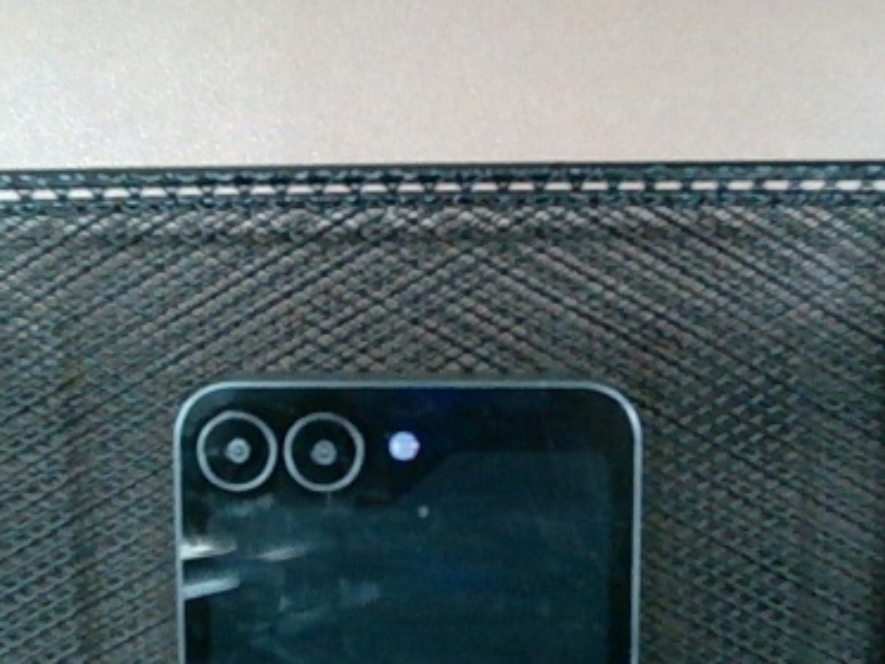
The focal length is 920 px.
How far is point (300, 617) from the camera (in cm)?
14.3
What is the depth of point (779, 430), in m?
0.224
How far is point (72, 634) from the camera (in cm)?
22.9
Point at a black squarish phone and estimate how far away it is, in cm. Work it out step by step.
Pixel: (406, 629)
Edge pixels: (181, 634), (637, 634)
Size in pixels = 637 - 181 = 456 px
True size: about 7.1 cm
Depth = focal length * true size / size in pixels = 920 * 7.1 / 456 = 14.3 cm
